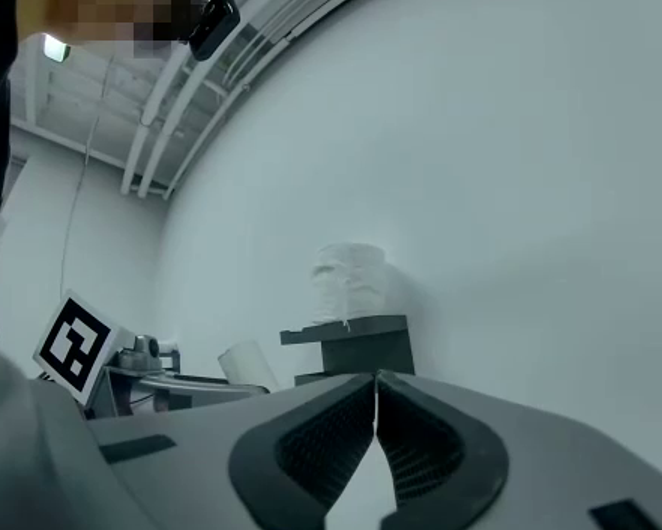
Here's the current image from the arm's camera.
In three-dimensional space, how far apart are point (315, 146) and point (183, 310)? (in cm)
99.5 cm.
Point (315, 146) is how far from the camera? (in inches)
21.4 in.
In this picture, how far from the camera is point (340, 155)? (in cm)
47.2 cm.
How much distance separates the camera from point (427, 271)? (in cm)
29.6 cm.
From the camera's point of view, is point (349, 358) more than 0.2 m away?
Yes.
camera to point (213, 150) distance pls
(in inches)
52.1 in.
